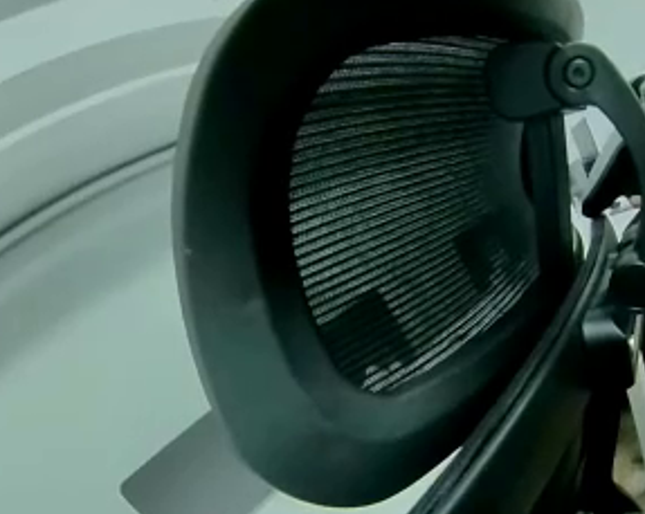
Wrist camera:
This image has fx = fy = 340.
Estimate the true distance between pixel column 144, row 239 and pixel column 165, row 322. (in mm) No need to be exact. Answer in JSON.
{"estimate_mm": 259}
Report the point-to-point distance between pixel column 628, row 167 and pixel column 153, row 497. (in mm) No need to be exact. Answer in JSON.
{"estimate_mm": 918}
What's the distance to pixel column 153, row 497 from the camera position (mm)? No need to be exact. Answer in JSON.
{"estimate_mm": 570}
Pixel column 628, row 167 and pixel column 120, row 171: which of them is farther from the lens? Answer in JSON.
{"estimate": "pixel column 120, row 171"}
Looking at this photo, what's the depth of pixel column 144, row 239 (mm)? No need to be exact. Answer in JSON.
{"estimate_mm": 1041}
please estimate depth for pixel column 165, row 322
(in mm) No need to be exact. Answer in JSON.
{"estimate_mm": 977}
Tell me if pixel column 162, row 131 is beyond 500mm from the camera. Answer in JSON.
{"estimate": true}
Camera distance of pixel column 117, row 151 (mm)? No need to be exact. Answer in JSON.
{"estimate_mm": 1029}
